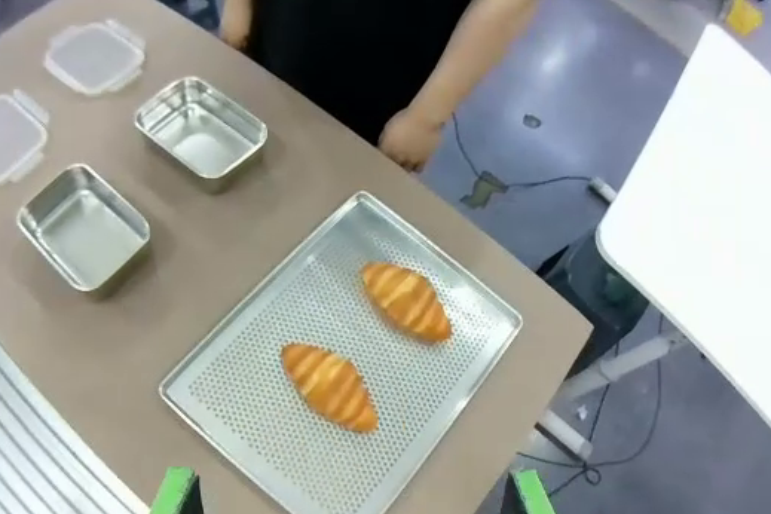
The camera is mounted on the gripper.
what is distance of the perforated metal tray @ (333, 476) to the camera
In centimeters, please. 63.5 cm, roughly.
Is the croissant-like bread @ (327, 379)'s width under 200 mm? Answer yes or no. Yes
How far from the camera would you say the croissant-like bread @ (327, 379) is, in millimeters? It's roughly 628 mm from the lens.
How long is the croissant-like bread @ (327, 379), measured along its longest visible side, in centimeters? I'd guess 12.4 cm.
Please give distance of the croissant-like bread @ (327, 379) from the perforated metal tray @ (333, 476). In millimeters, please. Roughly 120 mm.
